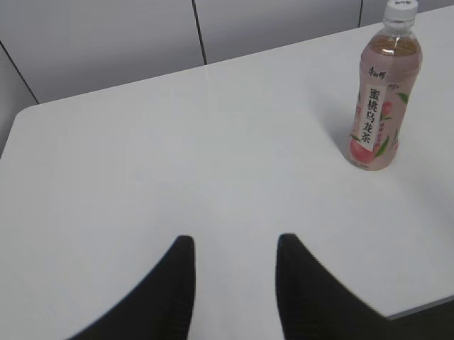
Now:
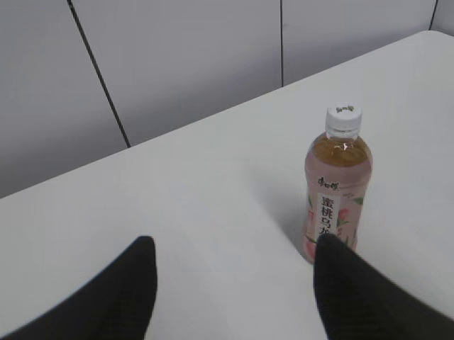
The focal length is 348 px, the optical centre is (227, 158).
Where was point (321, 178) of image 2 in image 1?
[372, 68]
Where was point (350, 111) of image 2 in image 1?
[407, 4]
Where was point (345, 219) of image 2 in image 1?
[388, 114]
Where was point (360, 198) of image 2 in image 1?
[405, 95]
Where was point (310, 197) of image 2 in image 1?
[360, 92]
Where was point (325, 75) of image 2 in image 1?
hidden
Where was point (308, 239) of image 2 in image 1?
[353, 138]
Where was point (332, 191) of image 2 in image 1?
[379, 81]
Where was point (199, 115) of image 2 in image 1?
[273, 50]
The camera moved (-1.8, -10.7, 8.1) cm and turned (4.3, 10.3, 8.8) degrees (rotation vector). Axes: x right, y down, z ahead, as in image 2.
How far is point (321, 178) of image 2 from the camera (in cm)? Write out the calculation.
In image 1: (372, 68)
Lens distortion: small
Without the rotation = (372, 68) rotated by (-4.3, -10.3, -8.8) degrees = (289, 84)
Parallax in y = 84 - 178 = -94 px
Pixels from centre = 84 - 158 = -74 px
Depth = (focal length · move down - pixels from centre · move ahead) / parallax = (348 · (-10.7) - (-74) · 8.1) / (-94) = (-3723.6 - (-599.4)) / (-94) = -3124.2 / (-94) = 33.2 cm
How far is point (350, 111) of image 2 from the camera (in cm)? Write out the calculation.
In image 1: (407, 4)
Lens distortion: small
Without the rotation = (407, 4) rotated by (-4.3, -10.3, -8.8) degrees = (309, 24)
Parallax in y = 24 - 111 = -87 px
Pixels from centre = 24 - 158 = -134 px
Depth = (focal length · move down - pixels from centre · move ahead) / parallax = (348 · (-10.7) - (-134) · 8.1) / (-87) = (-3723.6 - (-1085.4)) / (-87) = -2638.2 / (-87) = 30.3 cm
